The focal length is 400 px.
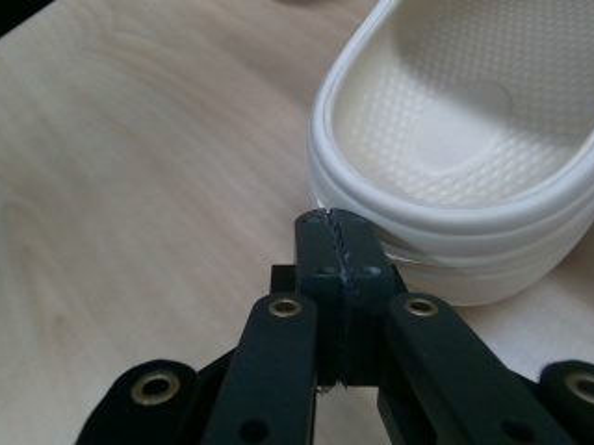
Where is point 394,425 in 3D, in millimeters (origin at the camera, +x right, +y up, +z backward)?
(17, -35, -69)

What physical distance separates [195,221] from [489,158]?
123mm

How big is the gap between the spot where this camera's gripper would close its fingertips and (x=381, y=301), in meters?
0.04

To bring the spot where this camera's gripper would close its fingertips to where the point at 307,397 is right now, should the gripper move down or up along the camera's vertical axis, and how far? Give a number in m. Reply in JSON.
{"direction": "down", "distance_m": 0.016}

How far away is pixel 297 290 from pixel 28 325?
159 mm

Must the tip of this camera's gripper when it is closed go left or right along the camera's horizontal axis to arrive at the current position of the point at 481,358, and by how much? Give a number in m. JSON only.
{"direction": "right", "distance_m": 0.019}

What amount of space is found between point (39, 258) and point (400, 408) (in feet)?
0.63

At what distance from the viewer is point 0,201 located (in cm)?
22.4

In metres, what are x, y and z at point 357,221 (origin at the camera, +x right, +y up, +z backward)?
(0.015, 0.000, -0.103)

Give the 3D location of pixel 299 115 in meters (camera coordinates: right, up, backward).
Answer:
(0.001, 0.053, -0.199)

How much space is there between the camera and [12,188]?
22.8 cm

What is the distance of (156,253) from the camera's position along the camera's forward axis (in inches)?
7.13

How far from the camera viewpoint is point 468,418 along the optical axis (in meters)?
0.05

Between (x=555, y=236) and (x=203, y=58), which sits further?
(x=203, y=58)

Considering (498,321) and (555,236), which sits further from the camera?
(498,321)

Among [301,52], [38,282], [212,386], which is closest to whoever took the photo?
[212,386]

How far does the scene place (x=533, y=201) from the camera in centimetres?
8.6

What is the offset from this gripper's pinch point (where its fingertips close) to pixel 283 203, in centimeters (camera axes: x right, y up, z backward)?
(-1.5, 1.5, -6.5)

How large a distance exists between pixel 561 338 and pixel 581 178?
66mm

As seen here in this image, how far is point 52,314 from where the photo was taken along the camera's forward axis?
18.0cm

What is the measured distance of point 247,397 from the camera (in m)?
0.05

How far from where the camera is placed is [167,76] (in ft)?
0.79

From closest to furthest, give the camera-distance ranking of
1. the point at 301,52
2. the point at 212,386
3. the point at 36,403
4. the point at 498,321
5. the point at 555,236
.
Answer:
the point at 212,386, the point at 555,236, the point at 498,321, the point at 36,403, the point at 301,52

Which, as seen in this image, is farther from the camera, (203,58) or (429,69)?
(203,58)

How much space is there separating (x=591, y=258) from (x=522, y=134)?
48 millimetres

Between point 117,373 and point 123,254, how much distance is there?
0.05 metres

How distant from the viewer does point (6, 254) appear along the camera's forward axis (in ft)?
0.67
